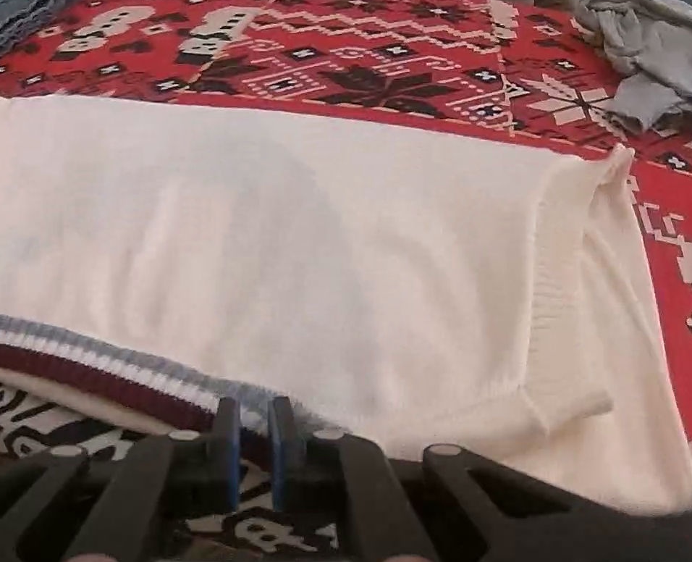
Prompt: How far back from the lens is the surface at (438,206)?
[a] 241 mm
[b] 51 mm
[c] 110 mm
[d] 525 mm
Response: [a]

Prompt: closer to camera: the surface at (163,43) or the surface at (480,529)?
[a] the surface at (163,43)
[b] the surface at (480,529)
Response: [b]

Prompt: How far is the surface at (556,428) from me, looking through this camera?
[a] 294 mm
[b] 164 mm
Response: [b]

